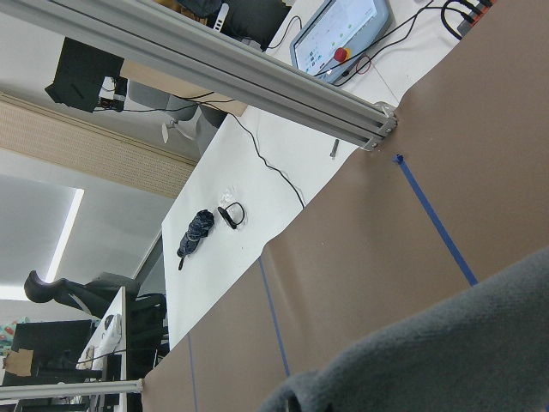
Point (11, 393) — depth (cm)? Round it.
110 cm
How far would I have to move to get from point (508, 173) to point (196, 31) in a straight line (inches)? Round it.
16 in
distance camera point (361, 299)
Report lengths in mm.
623 mm
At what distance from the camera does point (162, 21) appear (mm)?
420 mm
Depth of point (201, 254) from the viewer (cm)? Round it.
139 cm
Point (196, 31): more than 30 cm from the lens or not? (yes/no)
yes
